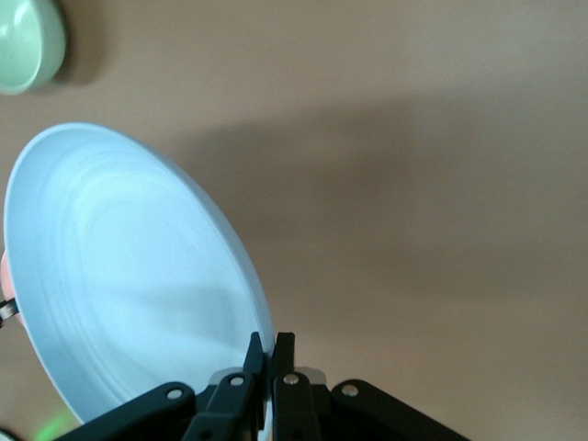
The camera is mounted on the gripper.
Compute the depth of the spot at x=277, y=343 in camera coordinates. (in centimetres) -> 14.7 cm
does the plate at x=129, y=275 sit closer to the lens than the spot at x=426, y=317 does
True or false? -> true
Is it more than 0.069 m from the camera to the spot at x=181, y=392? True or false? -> true
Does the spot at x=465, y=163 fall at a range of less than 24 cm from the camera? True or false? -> false
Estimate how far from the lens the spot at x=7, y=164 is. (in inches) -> 21.0 in
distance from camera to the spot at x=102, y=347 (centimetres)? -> 23.8 cm
